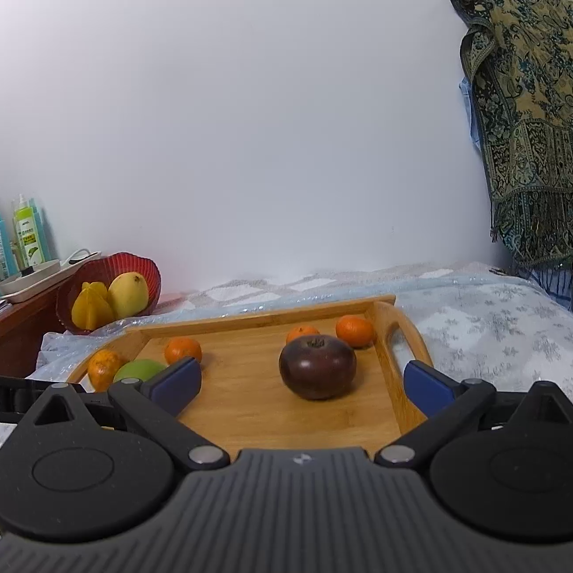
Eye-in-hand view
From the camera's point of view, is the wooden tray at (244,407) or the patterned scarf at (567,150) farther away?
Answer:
the patterned scarf
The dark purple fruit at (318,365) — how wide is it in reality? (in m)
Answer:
0.06 metres
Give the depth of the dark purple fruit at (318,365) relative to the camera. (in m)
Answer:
0.25 metres
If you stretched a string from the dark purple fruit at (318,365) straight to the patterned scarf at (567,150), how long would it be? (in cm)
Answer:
67 centimetres
